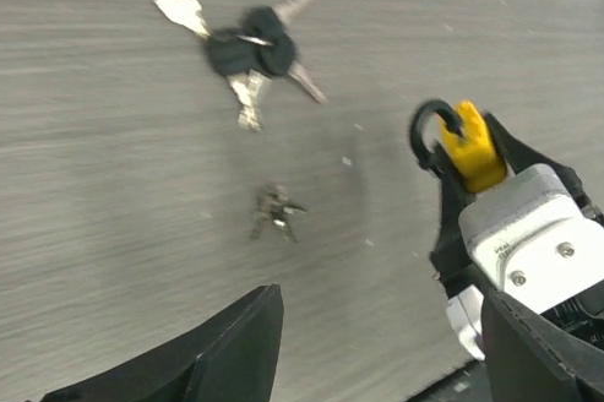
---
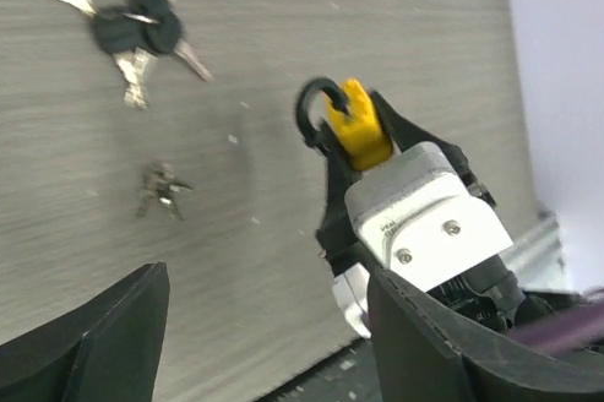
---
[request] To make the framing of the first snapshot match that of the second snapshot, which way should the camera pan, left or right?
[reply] Right.
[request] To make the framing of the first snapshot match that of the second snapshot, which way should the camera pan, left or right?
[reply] Right.
